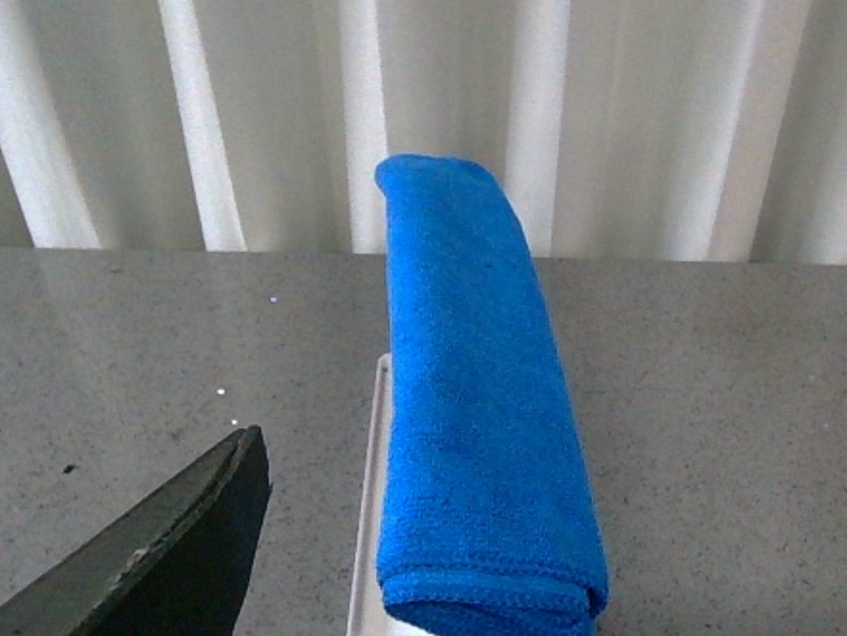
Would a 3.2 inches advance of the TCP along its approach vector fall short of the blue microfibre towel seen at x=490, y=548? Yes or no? yes
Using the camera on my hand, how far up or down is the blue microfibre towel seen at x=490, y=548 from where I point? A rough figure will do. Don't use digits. down by six inches
